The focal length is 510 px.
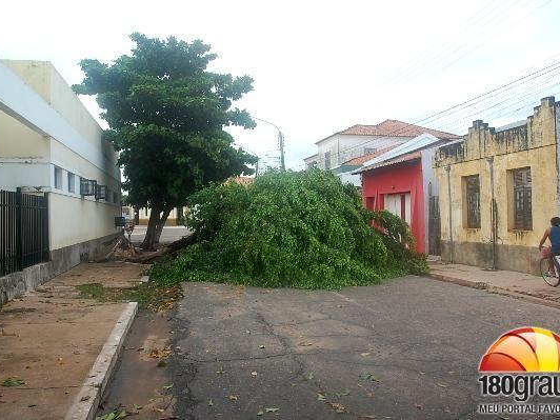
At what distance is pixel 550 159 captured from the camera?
12.1 meters

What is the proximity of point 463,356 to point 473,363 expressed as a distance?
29 centimetres

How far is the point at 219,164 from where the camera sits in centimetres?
1957

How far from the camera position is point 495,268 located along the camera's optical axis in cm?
1397

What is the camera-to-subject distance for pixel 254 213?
41.3 ft

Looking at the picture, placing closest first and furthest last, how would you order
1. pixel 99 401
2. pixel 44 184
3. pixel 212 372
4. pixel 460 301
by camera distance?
pixel 99 401 → pixel 212 372 → pixel 460 301 → pixel 44 184

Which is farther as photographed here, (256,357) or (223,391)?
(256,357)

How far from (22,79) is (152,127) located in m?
6.75

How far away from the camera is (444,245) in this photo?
54.4 feet

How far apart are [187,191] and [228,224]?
24.4 ft

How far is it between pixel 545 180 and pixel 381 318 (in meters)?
6.73

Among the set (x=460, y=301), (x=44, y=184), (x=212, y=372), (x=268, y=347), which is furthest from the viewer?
(x=44, y=184)

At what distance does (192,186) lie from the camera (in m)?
19.7

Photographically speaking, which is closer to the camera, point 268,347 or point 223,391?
point 223,391

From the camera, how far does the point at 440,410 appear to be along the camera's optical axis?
4.20 m

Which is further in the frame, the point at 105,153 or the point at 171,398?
the point at 105,153

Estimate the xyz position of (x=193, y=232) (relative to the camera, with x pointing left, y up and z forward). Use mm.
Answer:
(2676, -681, 15753)

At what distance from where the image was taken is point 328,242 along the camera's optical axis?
12.3 m

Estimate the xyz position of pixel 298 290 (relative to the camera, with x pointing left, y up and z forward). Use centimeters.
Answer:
(-40, -176, 1132)

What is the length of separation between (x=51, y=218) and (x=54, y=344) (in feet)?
22.7

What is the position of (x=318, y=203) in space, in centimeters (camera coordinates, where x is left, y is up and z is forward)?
(-93, 15, 1255)

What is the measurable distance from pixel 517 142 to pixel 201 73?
12208mm

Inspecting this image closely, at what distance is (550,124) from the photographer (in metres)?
12.1
